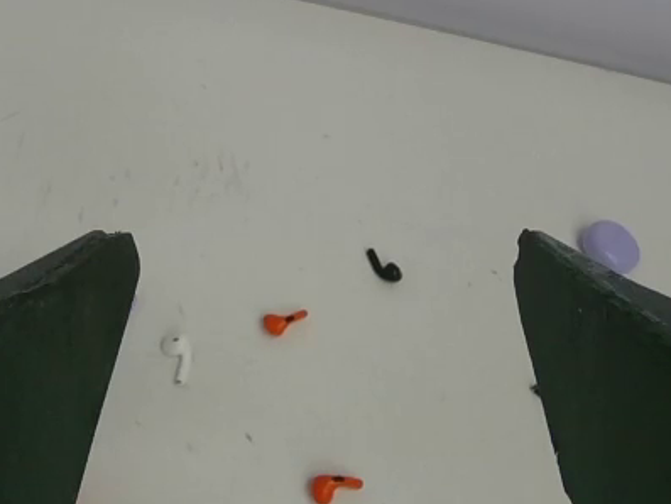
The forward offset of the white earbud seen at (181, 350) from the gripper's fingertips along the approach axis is 9.1 centimeters.
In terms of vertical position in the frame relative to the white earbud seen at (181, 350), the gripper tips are further up.
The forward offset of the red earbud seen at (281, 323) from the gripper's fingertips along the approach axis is 11.8 centimeters.
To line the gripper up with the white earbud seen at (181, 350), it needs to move 8.6 centimeters to the left.
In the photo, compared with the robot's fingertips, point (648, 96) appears higher.
